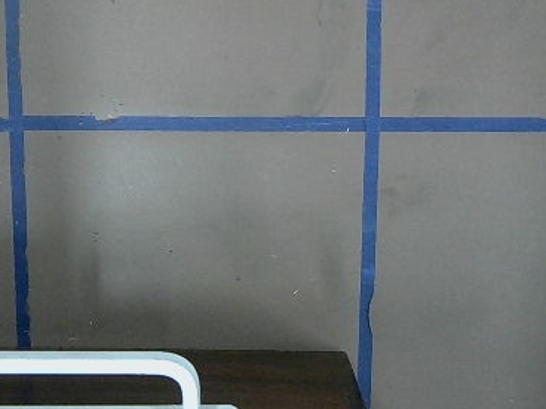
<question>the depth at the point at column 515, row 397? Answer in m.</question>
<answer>Approximately 0.494 m</answer>
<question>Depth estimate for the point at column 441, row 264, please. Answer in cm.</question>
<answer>Approximately 47.9 cm</answer>
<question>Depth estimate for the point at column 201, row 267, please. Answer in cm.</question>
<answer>Approximately 47.8 cm</answer>
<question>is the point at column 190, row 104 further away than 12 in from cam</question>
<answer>Yep</answer>
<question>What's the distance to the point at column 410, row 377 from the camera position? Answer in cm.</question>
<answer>Approximately 49.0 cm</answer>
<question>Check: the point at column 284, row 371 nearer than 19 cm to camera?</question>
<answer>Nope</answer>
